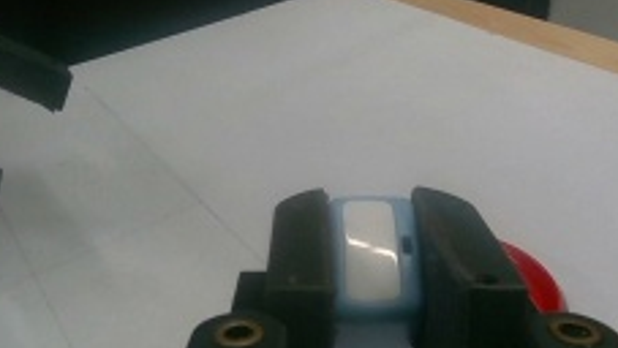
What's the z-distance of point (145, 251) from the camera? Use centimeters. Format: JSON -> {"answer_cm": 30}
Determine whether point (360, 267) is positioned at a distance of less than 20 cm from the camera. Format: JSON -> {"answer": true}
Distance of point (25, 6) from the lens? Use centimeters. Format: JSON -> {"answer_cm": 57}
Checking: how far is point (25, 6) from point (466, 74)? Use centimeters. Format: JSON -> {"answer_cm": 41}
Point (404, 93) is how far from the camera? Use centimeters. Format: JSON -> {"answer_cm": 42}
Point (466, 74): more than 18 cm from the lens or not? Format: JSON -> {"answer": true}
